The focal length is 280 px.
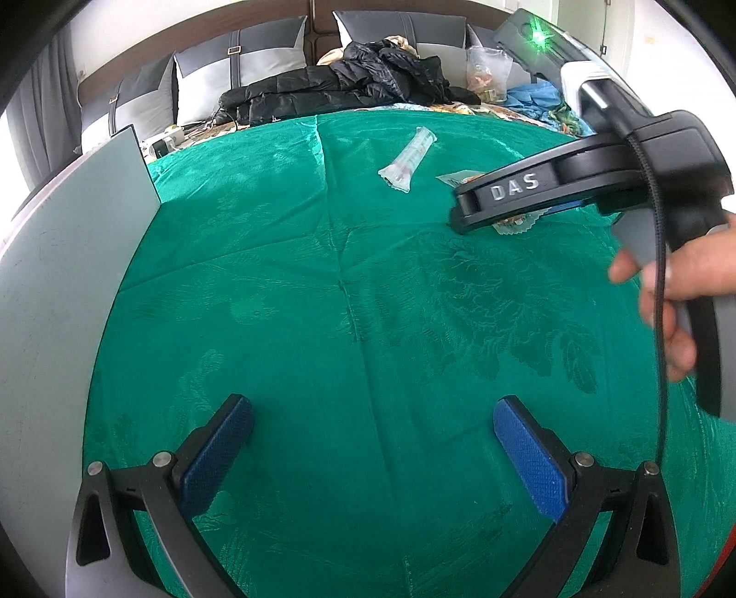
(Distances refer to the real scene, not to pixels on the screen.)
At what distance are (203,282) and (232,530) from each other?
0.14 meters

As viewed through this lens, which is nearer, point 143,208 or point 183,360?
point 183,360

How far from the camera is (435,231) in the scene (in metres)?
0.18

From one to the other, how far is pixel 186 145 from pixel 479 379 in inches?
35.12

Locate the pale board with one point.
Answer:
(60, 286)

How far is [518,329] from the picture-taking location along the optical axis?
12.9 centimetres

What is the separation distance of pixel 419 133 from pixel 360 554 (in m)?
0.34

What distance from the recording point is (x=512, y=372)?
115mm

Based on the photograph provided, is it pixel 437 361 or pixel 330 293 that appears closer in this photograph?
pixel 437 361

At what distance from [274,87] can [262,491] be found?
0.96 m

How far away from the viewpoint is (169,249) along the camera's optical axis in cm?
17.8

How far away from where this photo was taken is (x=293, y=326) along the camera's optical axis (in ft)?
0.43

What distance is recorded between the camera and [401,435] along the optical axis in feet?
0.33

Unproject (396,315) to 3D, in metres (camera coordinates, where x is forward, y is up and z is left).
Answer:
(0.136, -0.008, -0.014)

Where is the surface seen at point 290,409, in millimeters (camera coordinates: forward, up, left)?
(107, -45, 32)

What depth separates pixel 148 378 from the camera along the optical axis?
113 mm

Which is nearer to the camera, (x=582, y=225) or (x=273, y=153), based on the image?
(x=582, y=225)

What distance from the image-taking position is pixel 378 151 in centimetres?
26.7
